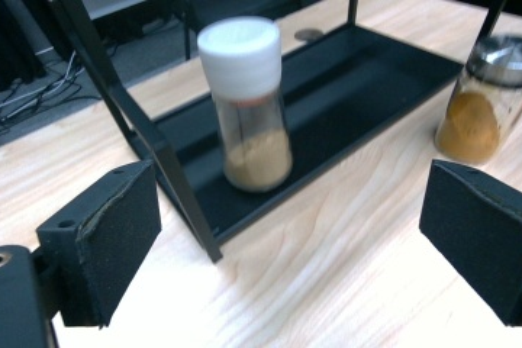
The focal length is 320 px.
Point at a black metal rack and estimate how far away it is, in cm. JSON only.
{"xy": [363, 93], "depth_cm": 38.2}
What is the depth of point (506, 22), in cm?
46.0
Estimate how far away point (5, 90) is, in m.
2.137
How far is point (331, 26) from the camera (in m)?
0.550
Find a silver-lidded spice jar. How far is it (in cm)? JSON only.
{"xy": [493, 99], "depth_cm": 26.0}
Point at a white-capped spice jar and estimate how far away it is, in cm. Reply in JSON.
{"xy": [245, 102], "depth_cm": 23.0}
